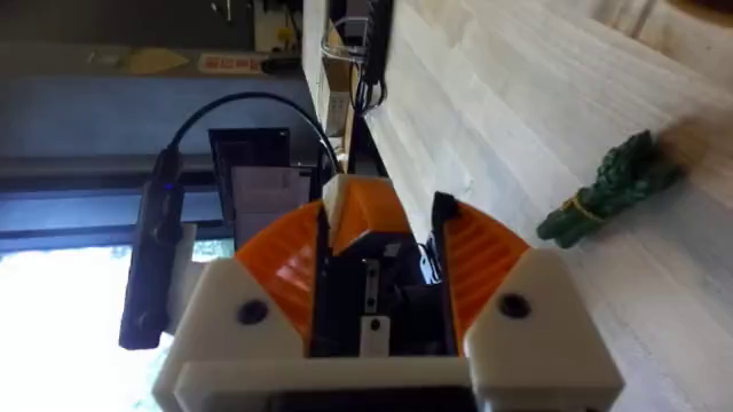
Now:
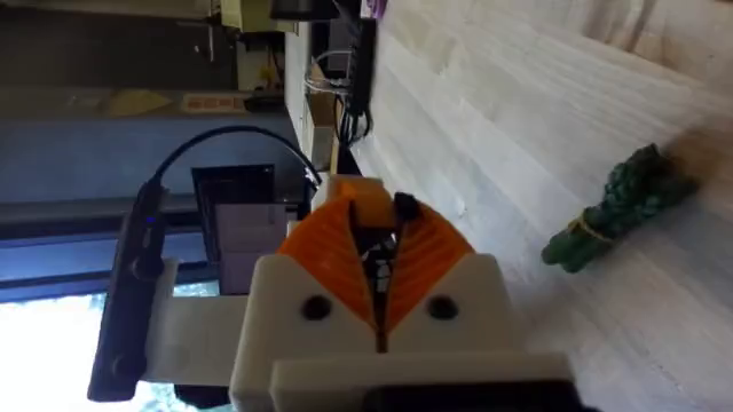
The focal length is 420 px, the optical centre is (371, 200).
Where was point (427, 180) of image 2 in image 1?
[437, 153]
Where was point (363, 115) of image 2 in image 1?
[378, 83]
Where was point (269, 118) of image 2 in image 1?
[286, 81]
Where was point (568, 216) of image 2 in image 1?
[565, 194]
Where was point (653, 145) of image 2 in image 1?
[647, 132]
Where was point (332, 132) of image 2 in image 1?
[347, 98]
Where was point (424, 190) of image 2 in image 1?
[434, 163]
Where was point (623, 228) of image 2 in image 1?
[614, 209]
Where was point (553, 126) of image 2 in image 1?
[558, 107]
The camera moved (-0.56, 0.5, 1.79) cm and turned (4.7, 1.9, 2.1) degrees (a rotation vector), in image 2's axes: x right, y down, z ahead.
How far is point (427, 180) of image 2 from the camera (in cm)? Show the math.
Match in image 1: (437, 153)
Lens distortion: small
Corrected for the turn = (437, 153) rotated by (-4.7, -1.9, -2.1) degrees = (421, 186)
Shift in x = 421 − 427 = -6 px, too small to triangulate
Estimated depth ≈ 50.4 cm
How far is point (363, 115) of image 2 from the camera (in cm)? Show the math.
Match in image 1: (378, 83)
Lens distortion: small
Corrected for the turn = (378, 83) rotated by (-4.7, -1.9, -2.1) degrees = (360, 119)
Shift in y = 119 − 115 = 4 px, too small to triangulate
Estimated depth ≈ 72.6 cm
